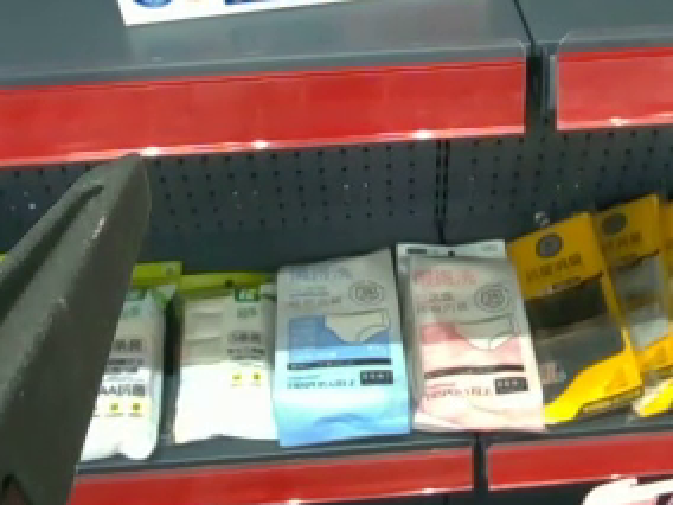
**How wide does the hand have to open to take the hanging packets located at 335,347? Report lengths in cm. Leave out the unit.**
11.6

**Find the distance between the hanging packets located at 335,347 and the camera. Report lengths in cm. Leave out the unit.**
72.2

